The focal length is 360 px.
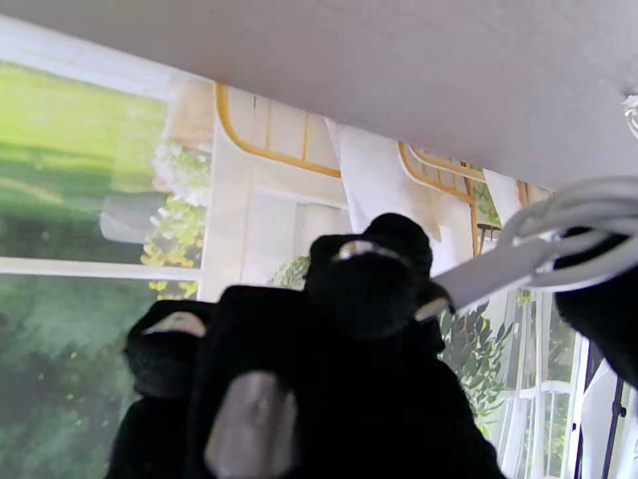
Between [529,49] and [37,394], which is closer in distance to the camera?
[529,49]

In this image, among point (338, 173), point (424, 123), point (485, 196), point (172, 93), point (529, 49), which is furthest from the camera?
point (485, 196)

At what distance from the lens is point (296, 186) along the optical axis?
46.0cm

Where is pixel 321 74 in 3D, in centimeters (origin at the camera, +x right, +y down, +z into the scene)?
(0.2, -15.5, 34.0)

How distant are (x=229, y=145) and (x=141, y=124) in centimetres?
9.4

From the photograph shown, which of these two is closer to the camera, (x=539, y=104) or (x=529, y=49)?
(x=529, y=49)

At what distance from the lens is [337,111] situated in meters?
0.430

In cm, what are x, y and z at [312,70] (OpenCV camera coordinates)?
(-0.7, -15.5, 33.2)

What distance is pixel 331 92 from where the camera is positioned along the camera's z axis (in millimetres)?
375

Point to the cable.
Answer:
[603, 212]

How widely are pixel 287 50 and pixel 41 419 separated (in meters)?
0.377

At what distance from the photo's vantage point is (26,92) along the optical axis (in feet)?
1.003

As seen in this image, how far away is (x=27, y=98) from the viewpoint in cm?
30.6

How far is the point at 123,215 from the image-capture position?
34.1 cm

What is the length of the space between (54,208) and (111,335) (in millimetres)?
126

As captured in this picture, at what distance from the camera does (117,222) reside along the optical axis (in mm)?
338

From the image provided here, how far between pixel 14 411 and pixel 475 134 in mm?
546

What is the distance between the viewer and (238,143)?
0.414 metres
